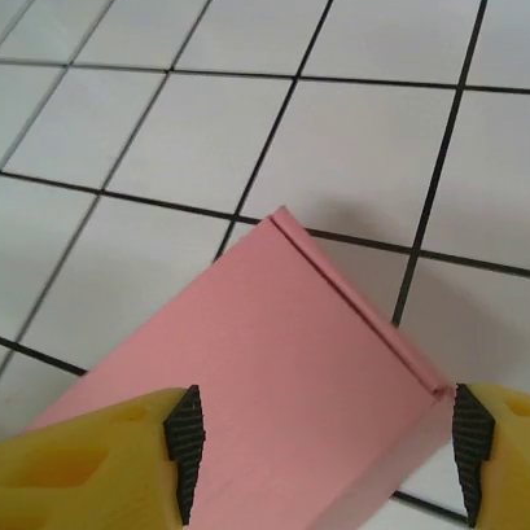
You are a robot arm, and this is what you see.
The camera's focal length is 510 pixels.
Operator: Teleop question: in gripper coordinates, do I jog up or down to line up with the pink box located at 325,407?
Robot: It's down in the gripper's frame.
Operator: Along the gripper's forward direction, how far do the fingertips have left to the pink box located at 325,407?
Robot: Estimated 2.4 in.
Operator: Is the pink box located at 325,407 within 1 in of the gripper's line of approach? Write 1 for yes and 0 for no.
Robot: 0
